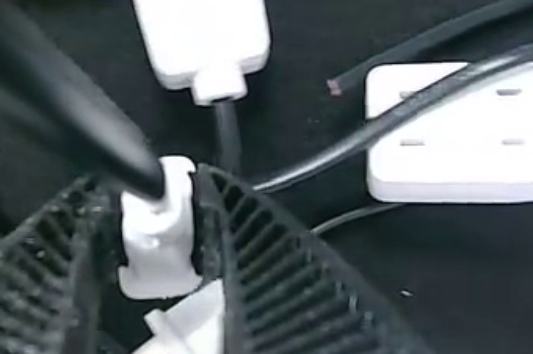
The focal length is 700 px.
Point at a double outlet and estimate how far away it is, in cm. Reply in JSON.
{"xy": [491, 133], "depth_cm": 15.5}
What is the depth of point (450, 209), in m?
0.174
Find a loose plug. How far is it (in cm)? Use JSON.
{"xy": [173, 345], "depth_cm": 15.8}
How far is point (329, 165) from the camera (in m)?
0.160
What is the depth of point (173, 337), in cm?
15.8
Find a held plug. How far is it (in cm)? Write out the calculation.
Position in the image: (157, 234)
Opposite edges: (121, 229), (193, 225)
Size in pixels = √((193 − 121)² + (229 − 225)²) = 72 px
True size ≈ 1.3 cm
Depth = focal length × true size ÷ size in pixels = 700 × 1.3 ÷ 72 = 12.6 cm
